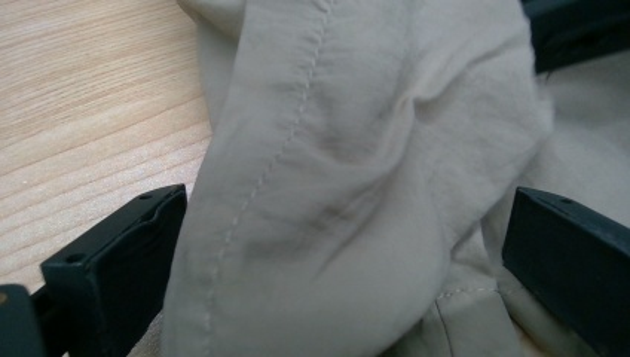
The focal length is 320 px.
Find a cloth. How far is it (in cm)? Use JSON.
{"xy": [381, 109], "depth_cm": 9.2}
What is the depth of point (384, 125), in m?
0.09
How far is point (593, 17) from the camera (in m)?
0.08
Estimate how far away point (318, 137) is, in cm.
8.8
